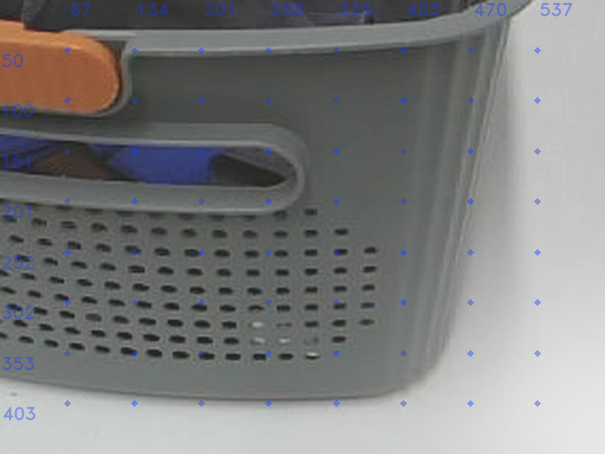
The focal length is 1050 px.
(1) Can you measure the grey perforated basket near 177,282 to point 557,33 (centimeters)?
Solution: Close to 33.9 centimeters.
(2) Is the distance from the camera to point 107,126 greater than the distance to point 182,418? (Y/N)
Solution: N
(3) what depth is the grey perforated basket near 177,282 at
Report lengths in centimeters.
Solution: About 37.1 centimeters.
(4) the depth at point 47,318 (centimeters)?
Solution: 39.9 centimeters from the camera.
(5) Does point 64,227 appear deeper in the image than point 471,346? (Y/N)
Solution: N
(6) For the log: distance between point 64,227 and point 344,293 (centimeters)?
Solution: Around 10.0 centimeters, point to point.
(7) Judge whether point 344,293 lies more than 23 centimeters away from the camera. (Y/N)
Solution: Y
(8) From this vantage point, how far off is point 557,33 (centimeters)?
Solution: That's 61.8 centimeters.
